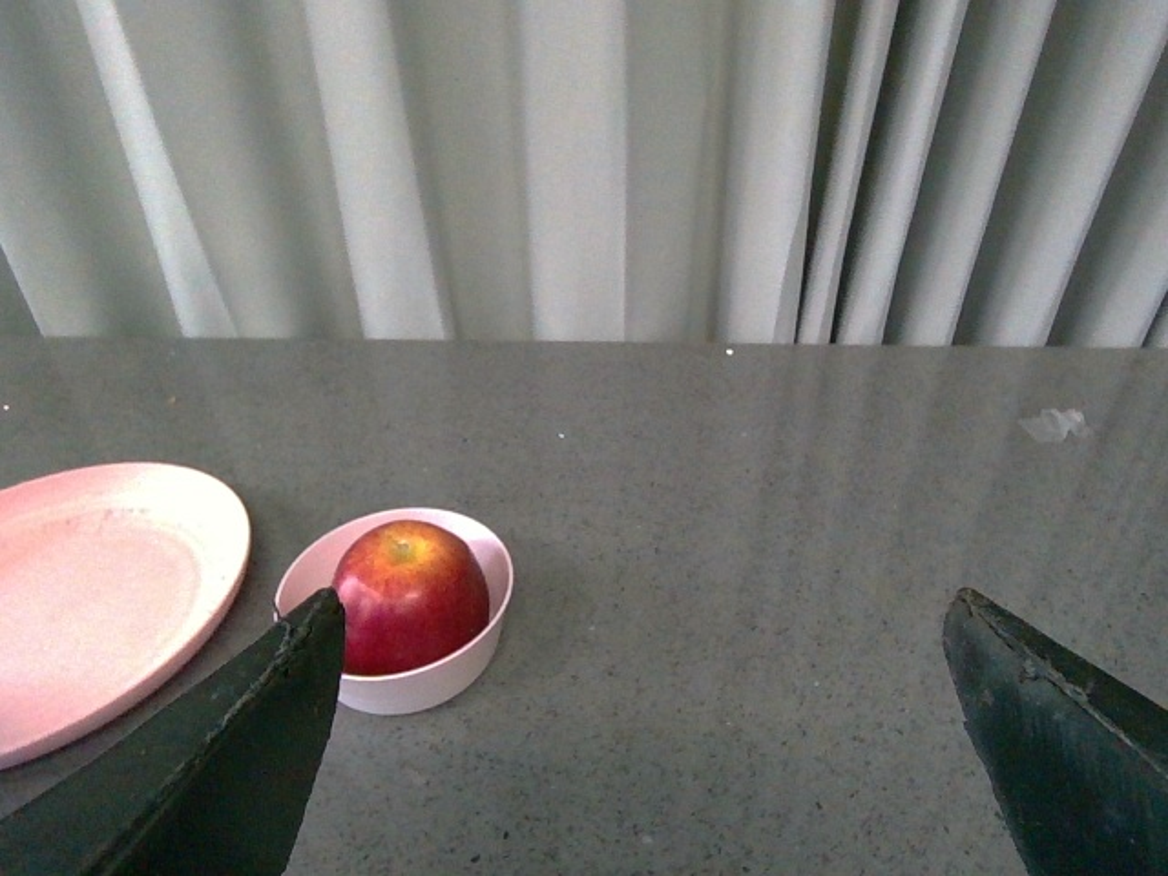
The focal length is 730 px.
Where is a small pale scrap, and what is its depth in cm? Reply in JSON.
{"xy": [1053, 426], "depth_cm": 58.8}
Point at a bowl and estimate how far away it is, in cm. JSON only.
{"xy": [479, 639], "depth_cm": 34.9}
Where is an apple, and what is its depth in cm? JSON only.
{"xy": [411, 595], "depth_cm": 33.5}
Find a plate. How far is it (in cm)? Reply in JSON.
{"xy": [101, 592], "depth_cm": 42.3}
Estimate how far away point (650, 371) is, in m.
0.675
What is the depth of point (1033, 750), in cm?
8.2
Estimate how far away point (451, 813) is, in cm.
31.5
